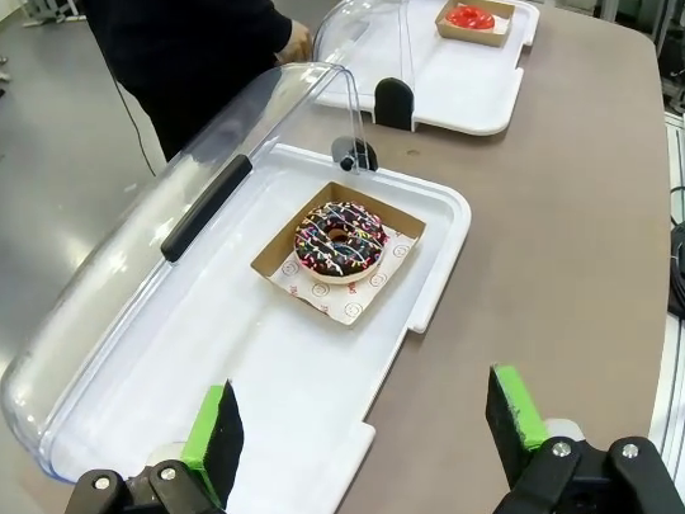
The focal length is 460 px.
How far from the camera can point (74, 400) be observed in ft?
0.811

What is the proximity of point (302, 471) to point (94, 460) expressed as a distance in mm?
213

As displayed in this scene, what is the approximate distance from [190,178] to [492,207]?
1.144 ft

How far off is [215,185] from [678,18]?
2.890m

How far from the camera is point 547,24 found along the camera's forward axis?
30.27 inches

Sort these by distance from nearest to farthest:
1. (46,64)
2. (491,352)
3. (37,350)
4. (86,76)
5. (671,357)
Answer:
(37,350), (491,352), (671,357), (86,76), (46,64)

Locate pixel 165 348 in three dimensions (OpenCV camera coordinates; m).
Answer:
(-0.188, 0.098, 0.459)

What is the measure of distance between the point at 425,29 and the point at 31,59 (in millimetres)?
4126

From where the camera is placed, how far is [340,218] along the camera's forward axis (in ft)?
1.579

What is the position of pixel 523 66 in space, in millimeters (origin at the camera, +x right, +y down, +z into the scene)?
(304, -319, 686)

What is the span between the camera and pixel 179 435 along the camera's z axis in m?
0.398

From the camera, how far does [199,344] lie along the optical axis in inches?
17.94

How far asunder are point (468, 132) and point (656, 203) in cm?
27.2

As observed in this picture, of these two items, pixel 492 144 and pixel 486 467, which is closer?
pixel 486 467

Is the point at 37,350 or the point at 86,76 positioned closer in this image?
the point at 37,350

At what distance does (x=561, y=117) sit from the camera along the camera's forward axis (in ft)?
1.984

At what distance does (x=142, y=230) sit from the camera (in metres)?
0.308

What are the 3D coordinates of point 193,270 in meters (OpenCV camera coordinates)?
(-0.172, 0.017, 0.512)

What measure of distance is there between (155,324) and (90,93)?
2.831 m

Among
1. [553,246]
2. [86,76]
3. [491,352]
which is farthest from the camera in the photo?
[86,76]

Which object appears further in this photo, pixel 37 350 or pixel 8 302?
pixel 8 302

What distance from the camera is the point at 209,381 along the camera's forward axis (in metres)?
0.429

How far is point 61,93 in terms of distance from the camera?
269.3 centimetres
